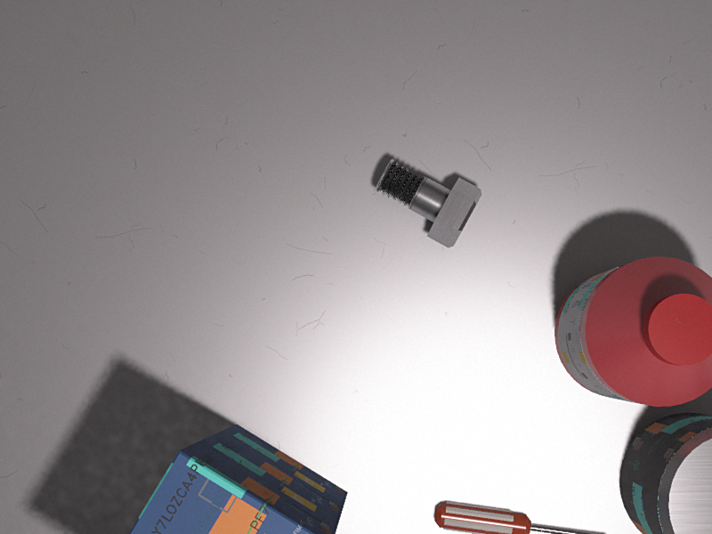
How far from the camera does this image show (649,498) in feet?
2.033

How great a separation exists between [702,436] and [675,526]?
1.68 inches

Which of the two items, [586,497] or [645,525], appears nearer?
[645,525]

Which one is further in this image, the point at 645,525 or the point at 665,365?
the point at 645,525

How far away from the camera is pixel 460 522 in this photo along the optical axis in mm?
692

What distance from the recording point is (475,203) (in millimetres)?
687

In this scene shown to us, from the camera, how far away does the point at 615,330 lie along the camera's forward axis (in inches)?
22.93

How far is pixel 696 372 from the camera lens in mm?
578

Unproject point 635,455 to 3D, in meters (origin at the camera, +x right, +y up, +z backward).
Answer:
(0.143, -0.097, -0.676)

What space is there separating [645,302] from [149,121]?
300 mm

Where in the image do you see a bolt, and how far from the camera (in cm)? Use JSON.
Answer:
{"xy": [432, 201], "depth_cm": 69.2}

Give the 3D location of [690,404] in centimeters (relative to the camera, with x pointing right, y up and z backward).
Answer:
(18.0, -7.4, -70.7)

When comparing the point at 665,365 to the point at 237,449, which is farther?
the point at 237,449

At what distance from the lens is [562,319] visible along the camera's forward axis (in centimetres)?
68.5

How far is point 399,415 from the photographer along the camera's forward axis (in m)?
0.711

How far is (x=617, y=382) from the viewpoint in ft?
1.944

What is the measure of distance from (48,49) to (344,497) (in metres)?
0.295

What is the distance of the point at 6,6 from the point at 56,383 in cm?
21.1
